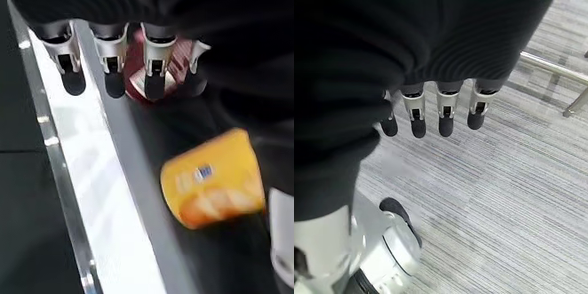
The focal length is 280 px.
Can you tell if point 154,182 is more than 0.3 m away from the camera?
no
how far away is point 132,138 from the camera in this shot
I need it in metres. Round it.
I'd say 0.23 m.
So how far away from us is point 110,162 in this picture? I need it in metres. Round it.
About 0.18 m.
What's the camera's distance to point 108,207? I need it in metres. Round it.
Approximately 0.17 m.
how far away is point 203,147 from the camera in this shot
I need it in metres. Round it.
I'd say 0.20 m.
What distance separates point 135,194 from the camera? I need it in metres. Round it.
Looks like 0.21 m.
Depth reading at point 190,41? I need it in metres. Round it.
0.22 m from the camera.
